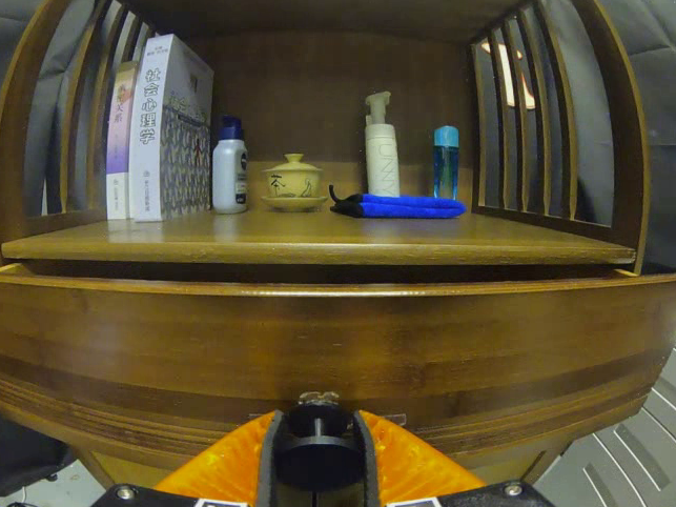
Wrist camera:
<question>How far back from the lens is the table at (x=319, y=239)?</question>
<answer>Estimated at 21.7 cm.</answer>
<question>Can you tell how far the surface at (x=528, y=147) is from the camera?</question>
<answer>I'd say 37.7 cm.</answer>
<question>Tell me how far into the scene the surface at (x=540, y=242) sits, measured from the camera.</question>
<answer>The depth is 22.8 cm.</answer>
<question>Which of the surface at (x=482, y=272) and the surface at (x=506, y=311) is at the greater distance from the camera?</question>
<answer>The surface at (x=482, y=272) is the more distant one.</answer>
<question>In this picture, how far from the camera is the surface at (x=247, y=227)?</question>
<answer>Around 27.4 cm.</answer>
